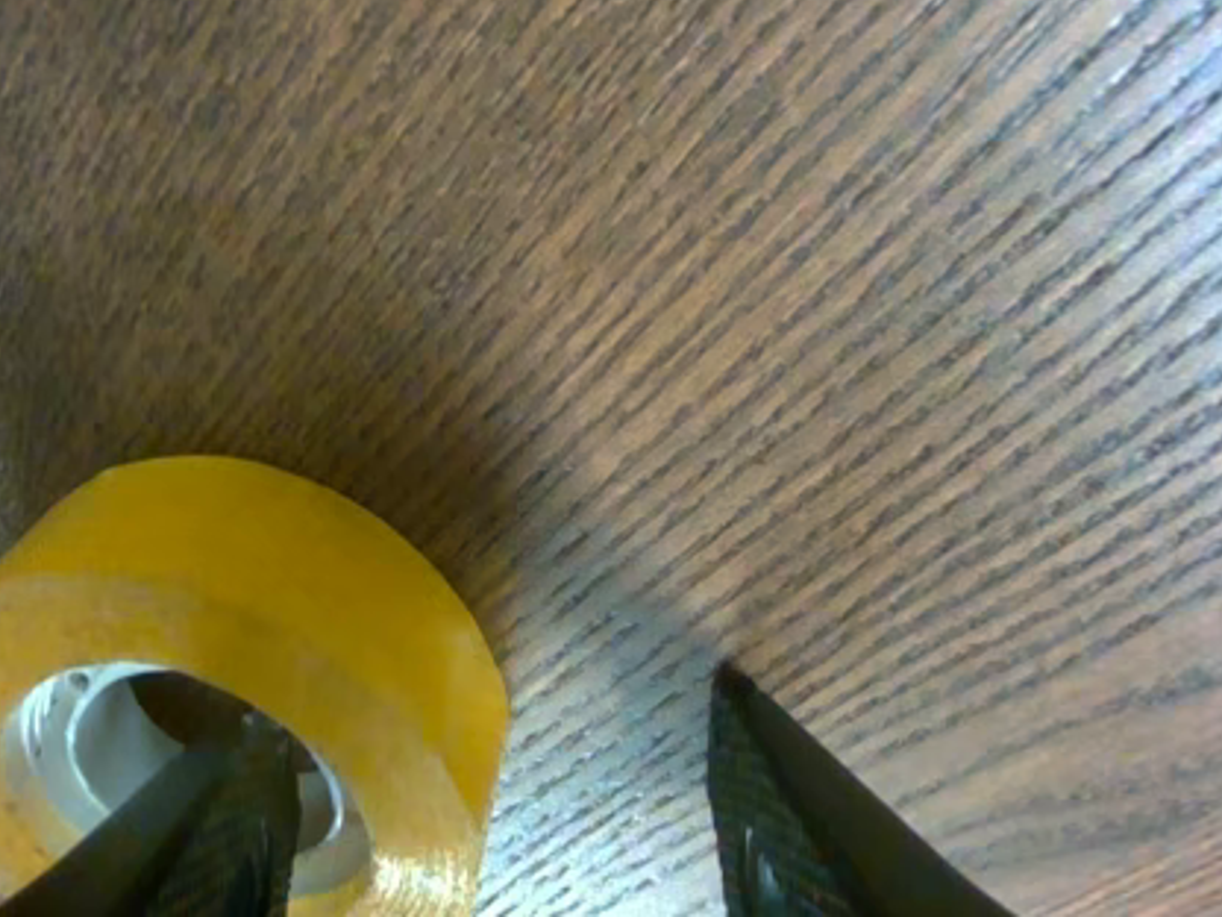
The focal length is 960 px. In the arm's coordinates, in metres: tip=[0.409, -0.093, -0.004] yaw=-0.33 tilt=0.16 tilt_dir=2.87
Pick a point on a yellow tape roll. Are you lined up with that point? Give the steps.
Yellow tape roll: at (207, 568)
Going straight down, the gripper lands at: (506, 734)
Gap right in the image ~ -0.023 m
Gap up in the image ~ 0.025 m
Image right, in the arm's axes = (cos(yaw), sin(yaw)) = (cos(-0.33), sin(-0.33)) = (0.946, -0.324)
Image up, in the arm's axes = (-sin(yaw), cos(yaw)) = (0.324, 0.946)
Move = gap right * image right + gap up * image up = -0.023 * (0.946, -0.324) + 0.025 * (0.324, 0.946) = (-0.014, 0.031) m
Goal = tip + move = (0.409, -0.093) + (-0.014, 0.031) = (0.395, -0.062) m
Length of the move = sqrt((-0.014)**2 + 0.031**2) = 0.034 m
Lined up (within 0.02 m)? 0.034 >= 0.02, so no
